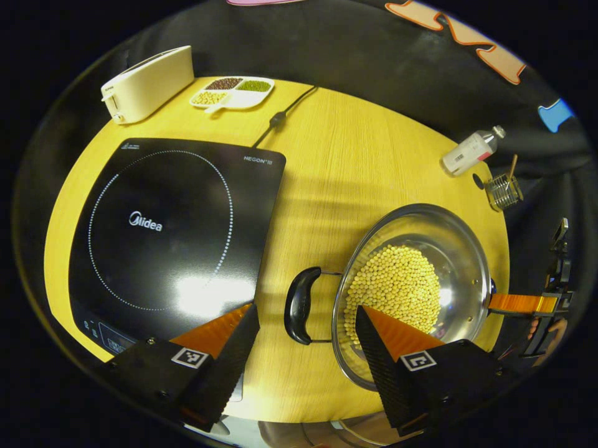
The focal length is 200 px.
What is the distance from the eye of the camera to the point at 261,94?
0.942 ft

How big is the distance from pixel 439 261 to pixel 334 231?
16.9 centimetres

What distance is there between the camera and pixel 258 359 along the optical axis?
176mm

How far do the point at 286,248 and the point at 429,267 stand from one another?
206mm

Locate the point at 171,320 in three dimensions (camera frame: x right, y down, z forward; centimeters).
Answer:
(-11.8, 9.8, 13.3)

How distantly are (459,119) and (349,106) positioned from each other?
0.989ft

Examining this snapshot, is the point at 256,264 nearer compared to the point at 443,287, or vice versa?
the point at 256,264

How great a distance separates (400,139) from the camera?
32.7cm

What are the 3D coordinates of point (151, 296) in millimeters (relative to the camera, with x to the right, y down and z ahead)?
(-139, 75, 136)

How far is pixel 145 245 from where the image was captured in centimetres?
14.8

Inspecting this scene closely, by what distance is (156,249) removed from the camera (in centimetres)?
15.1

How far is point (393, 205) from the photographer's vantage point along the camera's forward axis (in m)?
0.269

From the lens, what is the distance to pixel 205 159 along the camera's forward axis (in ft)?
0.607

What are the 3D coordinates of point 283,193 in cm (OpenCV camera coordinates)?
(-1.9, -4.3, 24.6)

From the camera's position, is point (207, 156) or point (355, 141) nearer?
point (207, 156)

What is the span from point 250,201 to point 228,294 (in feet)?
0.319

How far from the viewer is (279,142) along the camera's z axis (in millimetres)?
271

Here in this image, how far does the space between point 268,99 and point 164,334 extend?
42.0cm

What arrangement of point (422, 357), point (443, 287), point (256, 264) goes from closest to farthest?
1. point (422, 357)
2. point (256, 264)
3. point (443, 287)

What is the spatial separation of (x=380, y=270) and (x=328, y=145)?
0.724ft

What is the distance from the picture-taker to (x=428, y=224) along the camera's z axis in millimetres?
216

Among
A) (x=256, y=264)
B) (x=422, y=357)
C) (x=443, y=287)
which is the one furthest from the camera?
(x=443, y=287)
